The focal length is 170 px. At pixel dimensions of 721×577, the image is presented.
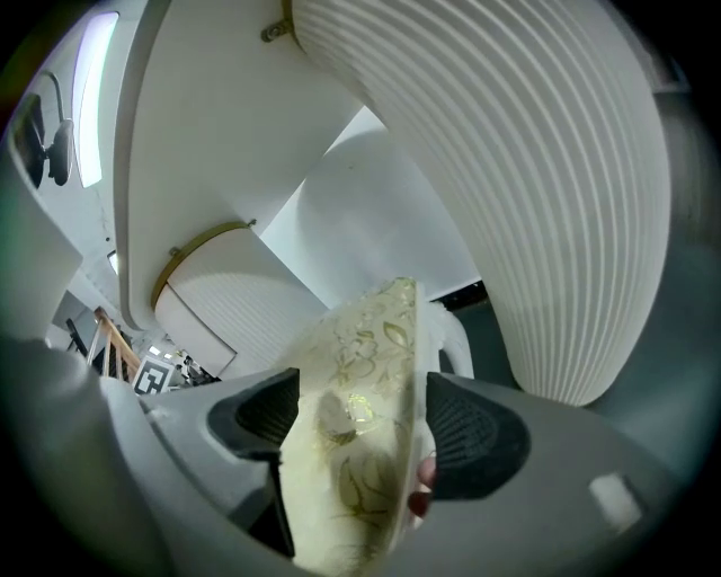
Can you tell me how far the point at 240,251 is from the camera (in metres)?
0.366

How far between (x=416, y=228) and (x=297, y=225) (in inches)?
17.64

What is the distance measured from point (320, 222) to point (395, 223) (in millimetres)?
285

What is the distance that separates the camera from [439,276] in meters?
0.571

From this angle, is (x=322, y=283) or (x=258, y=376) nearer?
(x=258, y=376)

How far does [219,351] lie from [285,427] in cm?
36.3

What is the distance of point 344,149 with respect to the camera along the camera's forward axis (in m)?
0.438

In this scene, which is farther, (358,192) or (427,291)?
(427,291)

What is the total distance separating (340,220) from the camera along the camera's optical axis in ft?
1.909

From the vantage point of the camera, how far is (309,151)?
1.307 feet

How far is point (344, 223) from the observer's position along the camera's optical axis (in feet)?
1.923

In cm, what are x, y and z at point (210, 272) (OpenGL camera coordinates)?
(-32.9, 3.2, -29.8)

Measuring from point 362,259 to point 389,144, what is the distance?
394 millimetres

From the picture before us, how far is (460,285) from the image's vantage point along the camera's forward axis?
1.842 ft

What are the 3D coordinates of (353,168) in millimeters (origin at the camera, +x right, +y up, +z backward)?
(-25, 368, -465)

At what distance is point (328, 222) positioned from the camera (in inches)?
23.73

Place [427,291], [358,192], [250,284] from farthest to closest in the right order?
[427,291] → [358,192] → [250,284]
